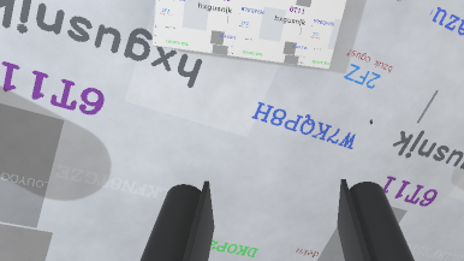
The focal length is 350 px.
Query: In the wrist camera image, does the gripper need to move up or down to point straight at the box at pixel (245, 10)?
A: down
B: up
Result: B
Query: State the lateral offset of the box with respect to the gripper tips.
A: 2.0 cm to the right
B: 2.0 cm to the left
Result: B
Query: The box: still ahead of the fingertips after they advance 9 cm in the direction they face?
A: No
B: Yes
Result: B
Query: Sideways, where's point (448, 90) compared to the fingertips?
A: 17.8 cm to the left
B: 17.8 cm to the right
Result: B
Query: Is point (113, 88) located at the right of the gripper, in this picture?
A: Yes
B: No
Result: B
Query: At what distance from the camera does point (448, 90) appear?
A: 57.6 cm
B: 35.5 cm
C: 21.9 cm
Result: B
Query: Is point (275, 217) less than 20 cm away from the gripper tips or not?
A: No
B: Yes
Result: A
Query: How far in front of the tool tip does point (113, 88) sit along the gripper's pointing direction, ignoring sideways offset?
A: 81.3 cm
B: 8.4 cm
C: 38.2 cm
D: 17.9 cm
Result: D
